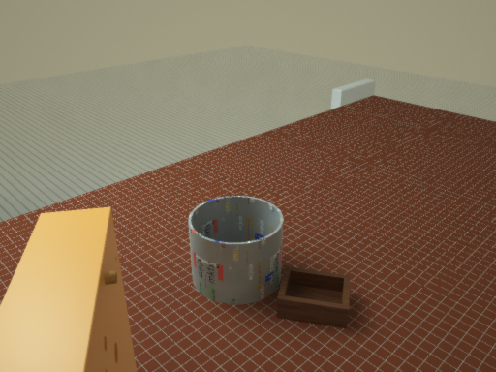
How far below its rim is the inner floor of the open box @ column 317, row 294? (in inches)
0.8 inches
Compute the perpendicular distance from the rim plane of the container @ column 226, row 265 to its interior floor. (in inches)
3.3 inches
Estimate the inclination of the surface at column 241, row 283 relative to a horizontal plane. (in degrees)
90°
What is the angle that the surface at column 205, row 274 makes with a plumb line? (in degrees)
0°
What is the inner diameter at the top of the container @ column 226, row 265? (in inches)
4.3 inches
